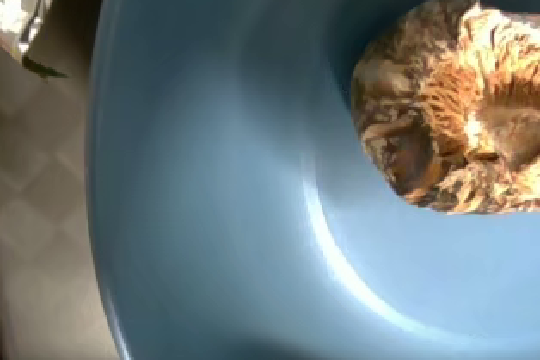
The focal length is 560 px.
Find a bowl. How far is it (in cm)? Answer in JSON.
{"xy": [317, 305], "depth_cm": 14.8}
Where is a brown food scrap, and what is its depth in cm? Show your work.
Location: (520, 109)
Edge pixels: (521, 14), (521, 211)
Size in pixels = 211 - 14 = 197 px
Physical size ≈ 3.7 cm
Distance from the camera = focal length * physical size / size in pixels = 560 * 3.7 / 197 = 10.5 cm
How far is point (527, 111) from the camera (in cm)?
10.4
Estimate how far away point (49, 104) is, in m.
0.12
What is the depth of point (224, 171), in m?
0.13
